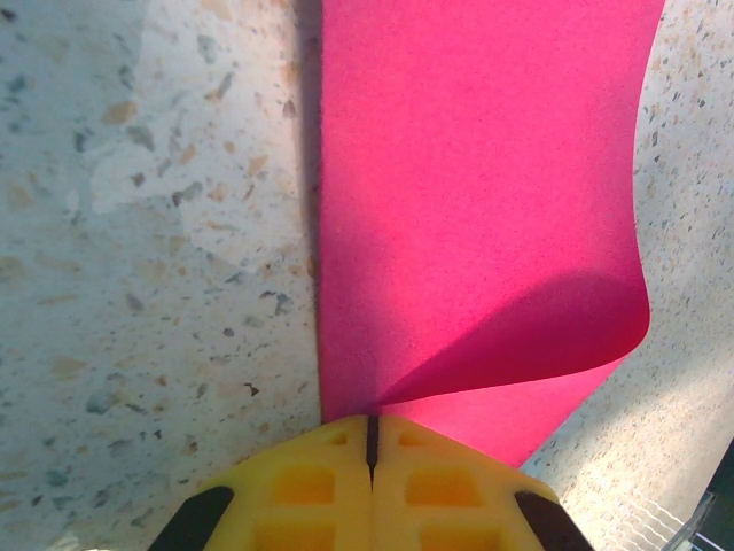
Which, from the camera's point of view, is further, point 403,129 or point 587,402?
point 587,402

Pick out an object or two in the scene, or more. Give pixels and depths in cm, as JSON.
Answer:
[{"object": "paper", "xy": [482, 185], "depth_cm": 8.8}]

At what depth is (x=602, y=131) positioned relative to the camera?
0.347 feet

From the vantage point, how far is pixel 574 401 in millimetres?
152

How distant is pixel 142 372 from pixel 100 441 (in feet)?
0.036

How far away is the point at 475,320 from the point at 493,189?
0.097 ft

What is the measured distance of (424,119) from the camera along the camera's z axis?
7.4 cm

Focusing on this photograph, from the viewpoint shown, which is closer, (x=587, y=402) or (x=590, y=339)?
(x=590, y=339)

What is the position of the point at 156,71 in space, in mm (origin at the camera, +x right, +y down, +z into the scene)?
(-24, -23, 50)

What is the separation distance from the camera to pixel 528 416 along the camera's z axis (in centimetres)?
13.5

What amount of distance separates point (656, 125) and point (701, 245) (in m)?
0.091

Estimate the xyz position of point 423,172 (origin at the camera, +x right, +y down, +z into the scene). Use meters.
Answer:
(0.010, -0.018, 0.078)

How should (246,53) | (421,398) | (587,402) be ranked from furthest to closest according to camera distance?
(587,402)
(421,398)
(246,53)

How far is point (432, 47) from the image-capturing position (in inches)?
2.74

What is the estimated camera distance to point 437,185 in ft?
0.265

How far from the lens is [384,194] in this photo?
74 mm

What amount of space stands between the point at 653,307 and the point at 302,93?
175mm

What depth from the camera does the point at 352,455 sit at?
7.2 cm
